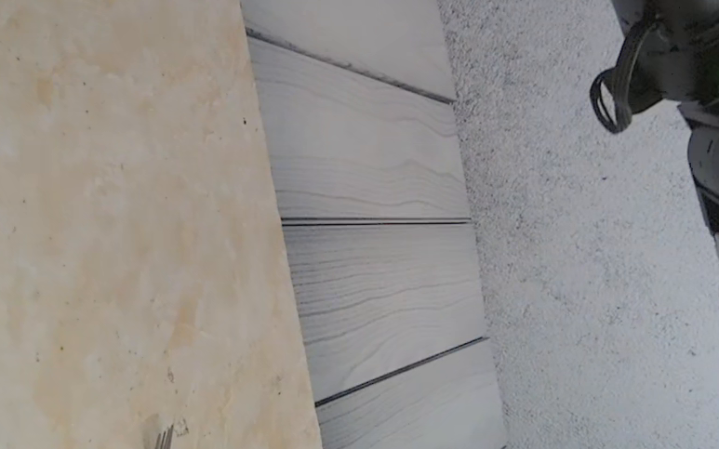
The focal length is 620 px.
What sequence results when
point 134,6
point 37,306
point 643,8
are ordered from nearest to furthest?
1. point 643,8
2. point 37,306
3. point 134,6

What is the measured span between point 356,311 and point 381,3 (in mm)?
332

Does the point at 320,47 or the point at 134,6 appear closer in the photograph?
the point at 134,6

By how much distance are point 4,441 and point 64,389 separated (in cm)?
5.2

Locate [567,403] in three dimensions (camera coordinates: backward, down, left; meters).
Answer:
(-0.755, 0.189, -0.224)

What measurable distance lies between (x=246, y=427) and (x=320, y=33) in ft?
1.342

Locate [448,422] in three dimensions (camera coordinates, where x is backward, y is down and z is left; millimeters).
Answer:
(-776, 222, -98)

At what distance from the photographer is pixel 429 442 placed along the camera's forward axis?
783 mm

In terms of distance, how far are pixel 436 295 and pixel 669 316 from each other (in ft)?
0.759

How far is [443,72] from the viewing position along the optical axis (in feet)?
2.325

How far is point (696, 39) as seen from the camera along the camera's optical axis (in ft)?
1.033

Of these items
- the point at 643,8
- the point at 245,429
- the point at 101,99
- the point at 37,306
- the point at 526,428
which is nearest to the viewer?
the point at 643,8

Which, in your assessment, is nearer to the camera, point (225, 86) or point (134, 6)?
point (134, 6)

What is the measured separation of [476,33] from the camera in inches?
27.64

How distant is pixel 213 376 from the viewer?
530 mm

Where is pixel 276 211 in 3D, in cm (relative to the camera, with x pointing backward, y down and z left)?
(-71.9, -1.2, 10.0)

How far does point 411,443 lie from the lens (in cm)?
78.6

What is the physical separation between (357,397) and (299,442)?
0.363 ft

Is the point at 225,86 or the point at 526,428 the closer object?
the point at 225,86

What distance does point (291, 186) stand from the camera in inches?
29.22

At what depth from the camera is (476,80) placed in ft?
2.333

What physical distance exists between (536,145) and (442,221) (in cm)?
12.3

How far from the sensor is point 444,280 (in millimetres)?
745
